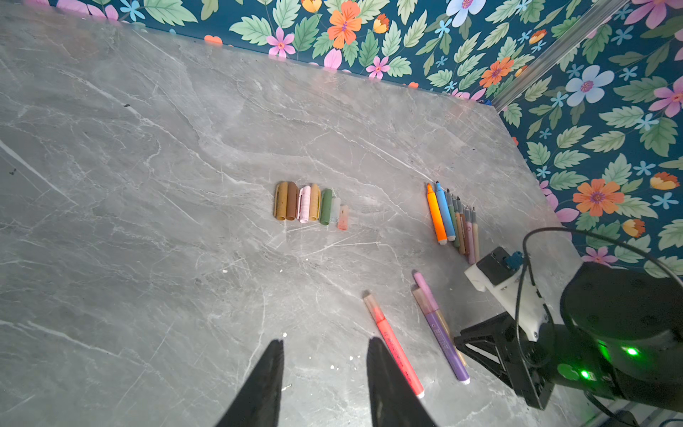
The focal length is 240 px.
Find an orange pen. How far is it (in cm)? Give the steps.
Location: (435, 211)
Endpoints: (427, 184), (443, 244)
Apparent size = √((443 − 427)² + (244 − 184)²) = 62 px
Actual size ≈ 11.8 cm
Distance from the camera = focal length × actual size / apparent size = 240 × 11.8 / 62 = 45.7 cm
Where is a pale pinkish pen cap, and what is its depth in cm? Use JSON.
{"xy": [423, 285], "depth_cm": 37.8}
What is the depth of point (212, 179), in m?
0.341
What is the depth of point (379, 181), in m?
0.453
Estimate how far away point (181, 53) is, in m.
0.415
